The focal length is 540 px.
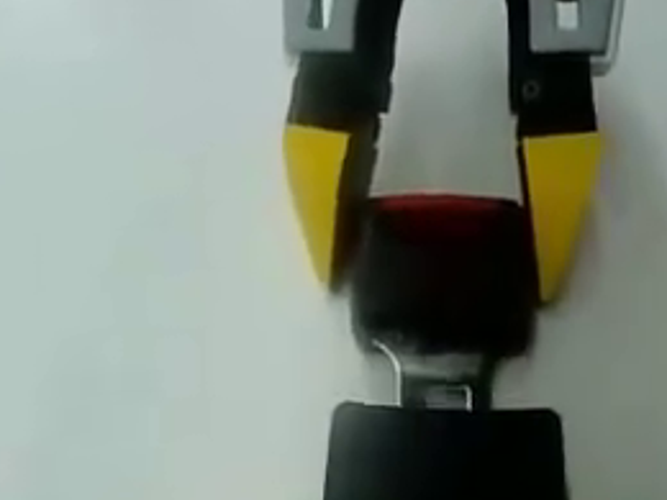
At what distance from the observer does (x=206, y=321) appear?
0.174m

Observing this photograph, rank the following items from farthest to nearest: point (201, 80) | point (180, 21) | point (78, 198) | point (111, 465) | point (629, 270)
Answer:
point (180, 21)
point (201, 80)
point (78, 198)
point (629, 270)
point (111, 465)

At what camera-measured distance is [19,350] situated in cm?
17.7

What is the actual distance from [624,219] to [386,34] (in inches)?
4.31

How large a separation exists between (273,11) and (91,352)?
0.235 m

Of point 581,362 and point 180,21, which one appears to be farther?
point 180,21

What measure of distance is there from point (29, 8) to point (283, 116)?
0.369 meters

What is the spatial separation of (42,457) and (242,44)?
23.3cm

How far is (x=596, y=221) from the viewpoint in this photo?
18.1 cm

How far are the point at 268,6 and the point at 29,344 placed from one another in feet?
0.808

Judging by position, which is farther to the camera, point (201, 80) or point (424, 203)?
point (201, 80)

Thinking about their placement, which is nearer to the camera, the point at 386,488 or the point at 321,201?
the point at 386,488

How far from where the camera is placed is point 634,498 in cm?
11.9

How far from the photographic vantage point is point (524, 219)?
15.2 centimetres

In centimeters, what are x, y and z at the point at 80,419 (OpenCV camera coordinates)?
(-8.4, 5.2, 15.6)

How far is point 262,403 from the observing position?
153 mm

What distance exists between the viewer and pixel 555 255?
145 millimetres

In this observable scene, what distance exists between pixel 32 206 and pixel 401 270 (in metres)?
0.181

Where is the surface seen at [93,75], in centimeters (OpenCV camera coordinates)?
(-14.9, -10.6, 29.7)

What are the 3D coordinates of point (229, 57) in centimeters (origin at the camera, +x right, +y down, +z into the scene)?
(-6.0, -10.5, 28.3)

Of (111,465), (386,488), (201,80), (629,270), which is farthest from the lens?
(201,80)

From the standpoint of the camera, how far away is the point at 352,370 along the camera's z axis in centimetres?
15.7

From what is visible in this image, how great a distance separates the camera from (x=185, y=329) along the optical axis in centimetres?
17.3
